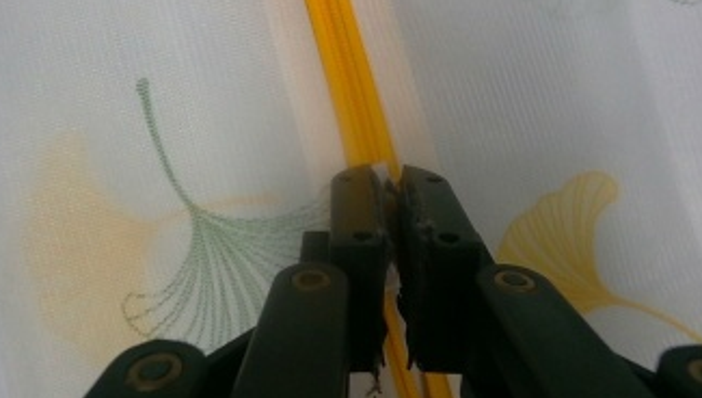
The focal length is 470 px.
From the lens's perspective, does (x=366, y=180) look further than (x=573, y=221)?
No

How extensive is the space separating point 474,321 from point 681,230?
83 millimetres

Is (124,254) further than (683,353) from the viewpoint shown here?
Yes

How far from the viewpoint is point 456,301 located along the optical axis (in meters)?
0.075

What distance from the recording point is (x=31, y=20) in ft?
0.354

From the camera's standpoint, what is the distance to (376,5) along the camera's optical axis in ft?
0.374

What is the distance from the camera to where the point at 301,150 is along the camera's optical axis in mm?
114

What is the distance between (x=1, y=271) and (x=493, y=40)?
0.132 metres

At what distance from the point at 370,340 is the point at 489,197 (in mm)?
57

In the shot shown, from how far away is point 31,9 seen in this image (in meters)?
0.108

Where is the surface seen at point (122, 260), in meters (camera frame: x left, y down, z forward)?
(0.055, 0.015, 0.111)

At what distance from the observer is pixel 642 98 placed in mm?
120

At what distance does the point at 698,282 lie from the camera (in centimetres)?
12.3

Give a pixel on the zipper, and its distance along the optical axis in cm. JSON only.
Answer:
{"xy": [335, 33], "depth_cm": 11.4}

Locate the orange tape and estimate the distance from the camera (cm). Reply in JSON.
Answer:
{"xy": [370, 135], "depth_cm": 11.5}

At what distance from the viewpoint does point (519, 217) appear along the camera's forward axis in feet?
0.389

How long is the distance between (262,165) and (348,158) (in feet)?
0.069

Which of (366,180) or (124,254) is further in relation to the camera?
(124,254)

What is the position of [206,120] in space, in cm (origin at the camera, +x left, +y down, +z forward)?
(3.5, -1.9, 11.2)
